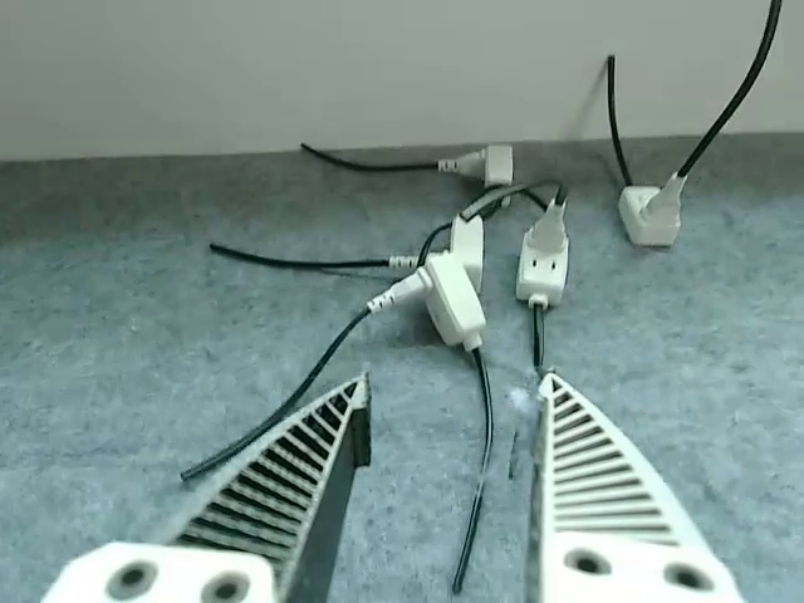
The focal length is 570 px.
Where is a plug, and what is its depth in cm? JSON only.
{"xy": [648, 207], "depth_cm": 43.2}
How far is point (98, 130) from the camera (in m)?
0.54
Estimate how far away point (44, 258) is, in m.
0.45
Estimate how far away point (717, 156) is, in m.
0.53
